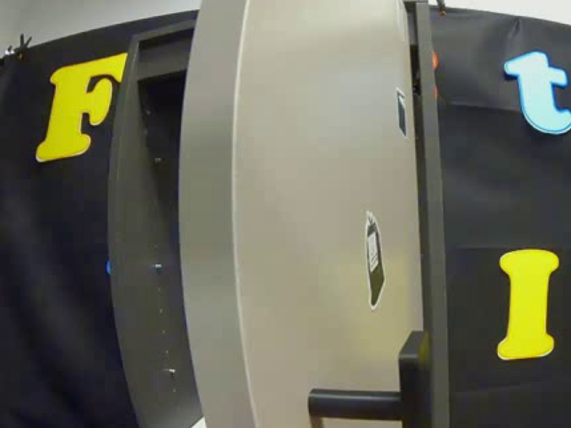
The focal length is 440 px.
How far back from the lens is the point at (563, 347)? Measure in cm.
~87 centimeters
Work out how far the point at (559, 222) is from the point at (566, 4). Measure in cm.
~81 centimeters
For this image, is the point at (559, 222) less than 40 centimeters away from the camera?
No
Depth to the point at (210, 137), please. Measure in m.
~0.11 meters
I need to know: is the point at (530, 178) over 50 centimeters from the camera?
Yes
